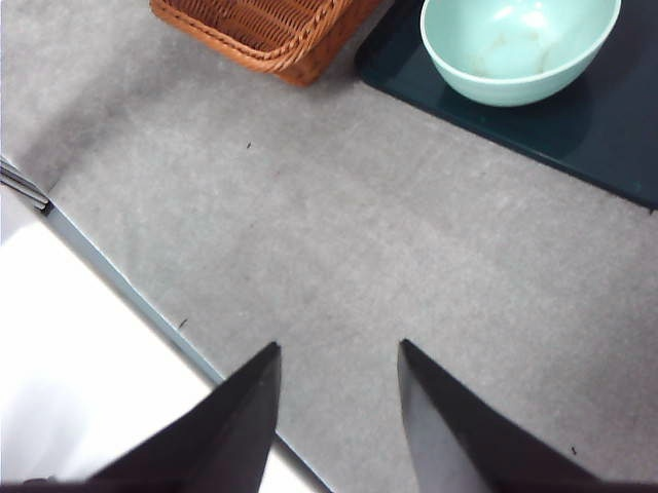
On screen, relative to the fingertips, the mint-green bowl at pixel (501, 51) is higher.
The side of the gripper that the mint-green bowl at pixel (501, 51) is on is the right.
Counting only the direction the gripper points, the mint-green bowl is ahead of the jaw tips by 0.274 m.
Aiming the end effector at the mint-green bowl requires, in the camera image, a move up.
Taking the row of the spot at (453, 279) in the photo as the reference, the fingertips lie below it.
